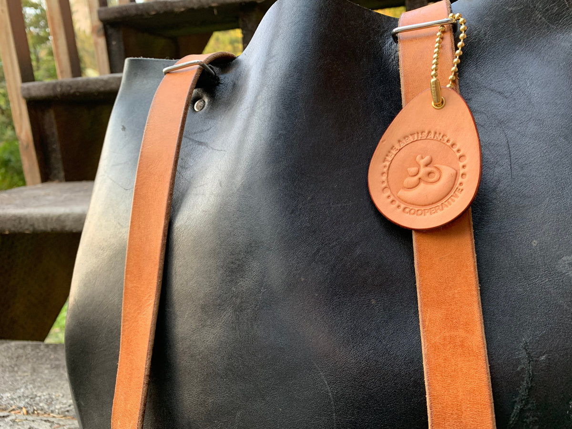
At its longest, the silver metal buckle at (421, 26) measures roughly 3 cm.
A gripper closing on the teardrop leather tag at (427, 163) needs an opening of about 4 cm.
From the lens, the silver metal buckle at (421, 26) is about 29 cm away.
